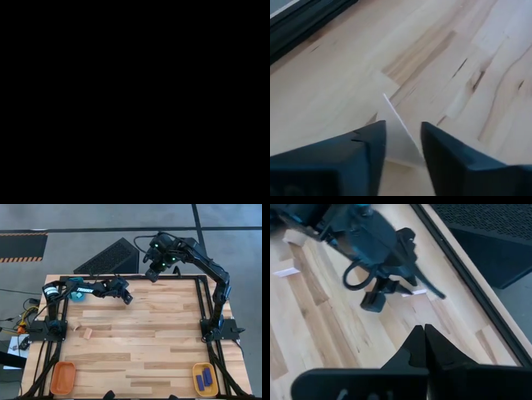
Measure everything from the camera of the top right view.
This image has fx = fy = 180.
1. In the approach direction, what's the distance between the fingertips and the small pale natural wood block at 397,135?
Roughly 2.2 centimeters ahead of the tips.
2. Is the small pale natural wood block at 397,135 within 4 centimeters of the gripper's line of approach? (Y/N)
Y
